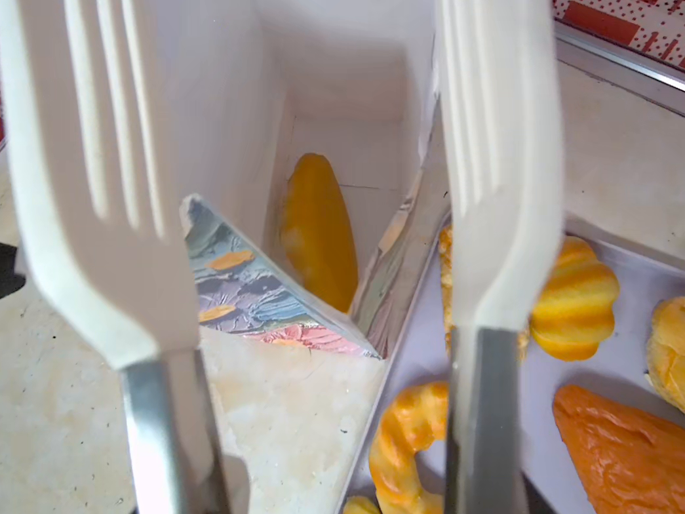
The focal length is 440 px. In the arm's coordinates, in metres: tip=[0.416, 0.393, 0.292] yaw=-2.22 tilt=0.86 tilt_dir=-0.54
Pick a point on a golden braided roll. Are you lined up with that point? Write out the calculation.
Golden braided roll: pixel (415, 418)
Going straight down, the gripper lands at: (375, 418)
Error right in the image ≈ 0.029 m
Error up in the image ≈ 0.000 m
Image right, in the arm's axes = (cos(yaw), sin(yaw)) = (cos(-2.22), sin(-2.22)) = (-0.605, -0.797)
Image up, in the arm's axes = (-sin(yaw), cos(yaw)) = (0.797, -0.605)
Move = error right * image right + error up * image up = 0.029 * (-0.605, -0.797) + 0.000 * (0.797, -0.605) = (-0.018, -0.023) m
Target = tip + move = (0.416, 0.393) + (-0.018, -0.023) = (0.398, 0.370) m
Distance to move = sqrt((-0.018)^2 + (-0.023)^2) = 0.029 m
Lined up (within 0.02 m)? 0.029 >= 0.02, so no
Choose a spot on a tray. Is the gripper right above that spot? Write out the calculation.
Tray: pixel (651, 281)
Going straight down, the gripper lands at: (375, 418)
Error right in the image ≈ 0.218 m
Error up in the image ≈ 0.091 m
Image right, in the arm's axes = (cos(yaw), sin(yaw)) = (cos(-2.22), sin(-2.22)) = (-0.605, -0.797)
Image up, in the arm's axes = (-sin(yaw), cos(yaw)) = (0.797, -0.605)
Move = error right * image right + error up * image up = 0.218 * (-0.605, -0.797) + 0.091 * (0.797, -0.605) = (-0.059, -0.229) m
Target = tip + move = (0.416, 0.393) + (-0.059, -0.229) = (0.357, 0.164) m
Distance to move = sqrt((-0.059)^2 + (-0.229)^2) = 0.236 m
Lined up (within 0.02 m)? 0.236 >= 0.02, so no
